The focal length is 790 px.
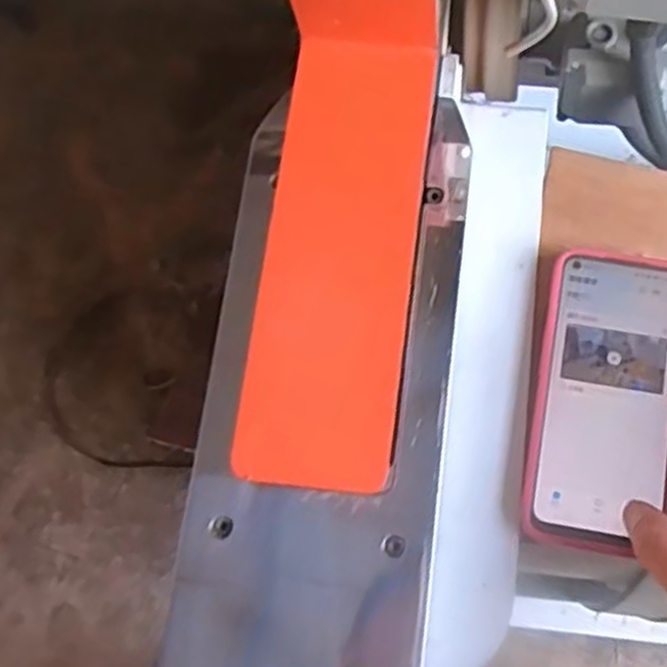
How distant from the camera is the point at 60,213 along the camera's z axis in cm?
143.0

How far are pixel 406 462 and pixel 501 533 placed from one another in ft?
0.212

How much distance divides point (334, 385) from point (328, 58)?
0.183 m

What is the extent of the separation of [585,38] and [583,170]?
0.317 ft

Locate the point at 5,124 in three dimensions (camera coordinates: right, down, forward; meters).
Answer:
(-0.557, -0.366, 1.417)

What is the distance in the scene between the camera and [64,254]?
1.420 metres

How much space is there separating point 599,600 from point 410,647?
190mm

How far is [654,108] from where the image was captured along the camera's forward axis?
1.593ft

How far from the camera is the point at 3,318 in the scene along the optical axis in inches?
55.06

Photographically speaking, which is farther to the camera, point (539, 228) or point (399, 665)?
point (539, 228)

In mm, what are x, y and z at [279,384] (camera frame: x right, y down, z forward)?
(-25, 25, 410)

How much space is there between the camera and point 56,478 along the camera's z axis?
1329mm

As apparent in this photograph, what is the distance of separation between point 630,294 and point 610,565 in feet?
0.658

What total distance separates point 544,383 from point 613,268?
0.259 feet

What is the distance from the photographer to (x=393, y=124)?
1.423ft

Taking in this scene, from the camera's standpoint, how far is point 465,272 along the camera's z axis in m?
0.444

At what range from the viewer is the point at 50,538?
131.6 centimetres

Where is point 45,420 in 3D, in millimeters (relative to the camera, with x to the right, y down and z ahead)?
(-455, 136, 1341)

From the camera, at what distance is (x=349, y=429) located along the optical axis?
40.6 cm
